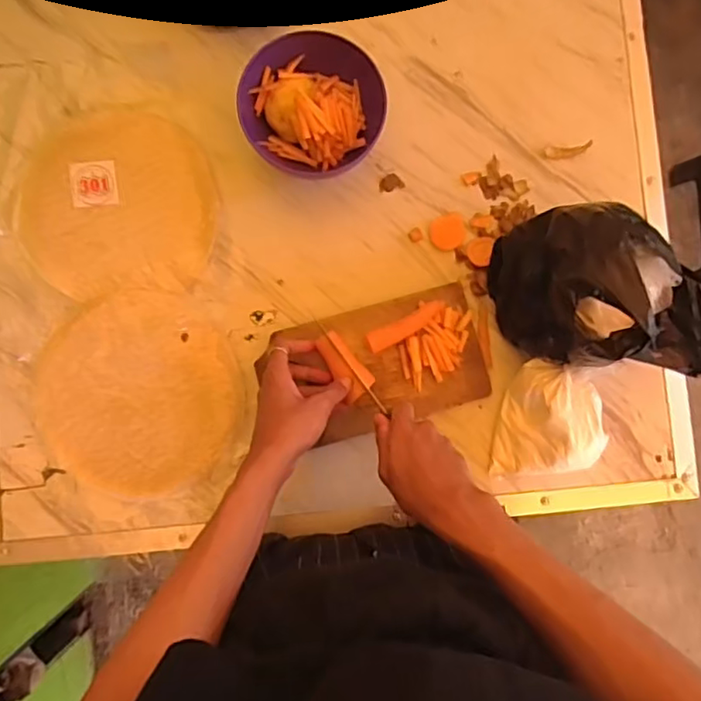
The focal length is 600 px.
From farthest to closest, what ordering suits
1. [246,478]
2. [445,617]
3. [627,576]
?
1. [627,576]
2. [246,478]
3. [445,617]

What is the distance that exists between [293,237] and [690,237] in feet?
3.863

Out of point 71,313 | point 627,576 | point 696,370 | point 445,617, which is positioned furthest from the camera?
point 627,576

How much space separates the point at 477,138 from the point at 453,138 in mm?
28

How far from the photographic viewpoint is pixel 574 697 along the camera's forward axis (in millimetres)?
329

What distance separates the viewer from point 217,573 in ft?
1.435

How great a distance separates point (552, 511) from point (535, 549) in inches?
9.46

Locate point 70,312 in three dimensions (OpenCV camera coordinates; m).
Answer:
(-0.306, -0.041, 0.652)

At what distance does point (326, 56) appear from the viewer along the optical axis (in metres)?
0.653

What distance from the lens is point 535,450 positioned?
640 mm

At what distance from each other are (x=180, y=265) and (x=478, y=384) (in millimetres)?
355

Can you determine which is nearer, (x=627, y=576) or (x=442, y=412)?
(x=442, y=412)

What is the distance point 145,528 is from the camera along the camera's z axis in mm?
649

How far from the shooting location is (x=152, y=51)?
683 mm

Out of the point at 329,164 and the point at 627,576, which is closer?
the point at 329,164

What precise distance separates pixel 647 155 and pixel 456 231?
24.8cm

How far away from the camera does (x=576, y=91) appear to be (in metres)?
0.701

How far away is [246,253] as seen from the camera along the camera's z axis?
663 mm

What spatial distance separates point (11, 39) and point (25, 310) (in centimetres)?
31.0

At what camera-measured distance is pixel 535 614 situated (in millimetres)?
423

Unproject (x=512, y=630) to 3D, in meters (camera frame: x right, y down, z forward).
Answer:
(0.113, 0.195, 0.415)

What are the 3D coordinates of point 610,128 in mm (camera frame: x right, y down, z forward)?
(305, -261, 701)

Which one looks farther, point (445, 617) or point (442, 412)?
point (442, 412)
